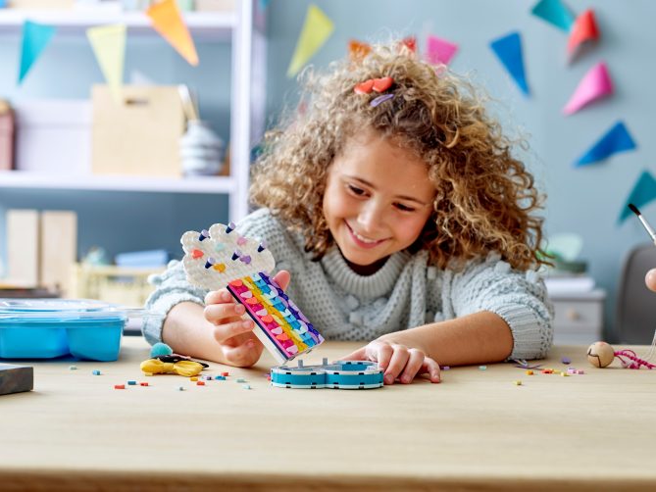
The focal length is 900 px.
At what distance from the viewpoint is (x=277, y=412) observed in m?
0.68

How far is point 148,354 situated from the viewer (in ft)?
3.49

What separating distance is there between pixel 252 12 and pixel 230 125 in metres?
0.40

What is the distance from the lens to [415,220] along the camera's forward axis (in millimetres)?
1284

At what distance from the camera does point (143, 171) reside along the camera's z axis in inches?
104

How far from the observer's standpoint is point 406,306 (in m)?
1.40

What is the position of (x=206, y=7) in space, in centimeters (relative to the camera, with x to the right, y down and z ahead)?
(-36, -70, 266)

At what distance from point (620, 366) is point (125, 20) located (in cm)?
201

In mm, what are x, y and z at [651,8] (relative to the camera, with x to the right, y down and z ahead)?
(1009, -741, 2813)

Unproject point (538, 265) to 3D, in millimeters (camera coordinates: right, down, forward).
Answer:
(314, 28, 1342)

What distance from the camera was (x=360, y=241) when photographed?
4.25ft

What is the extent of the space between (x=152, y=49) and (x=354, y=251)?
1782 mm

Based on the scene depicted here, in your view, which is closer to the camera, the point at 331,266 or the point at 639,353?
the point at 639,353

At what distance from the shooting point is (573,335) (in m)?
2.47

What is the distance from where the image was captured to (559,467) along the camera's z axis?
1.70 ft

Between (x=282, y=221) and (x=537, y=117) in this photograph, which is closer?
(x=282, y=221)

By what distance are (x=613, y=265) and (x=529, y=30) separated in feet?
2.57

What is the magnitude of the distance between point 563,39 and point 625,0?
0.73ft

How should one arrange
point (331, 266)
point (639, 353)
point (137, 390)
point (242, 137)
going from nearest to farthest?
1. point (137, 390)
2. point (639, 353)
3. point (331, 266)
4. point (242, 137)

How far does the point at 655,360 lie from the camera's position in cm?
109

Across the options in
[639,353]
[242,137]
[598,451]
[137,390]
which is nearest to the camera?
[598,451]

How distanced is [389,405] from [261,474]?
0.81ft
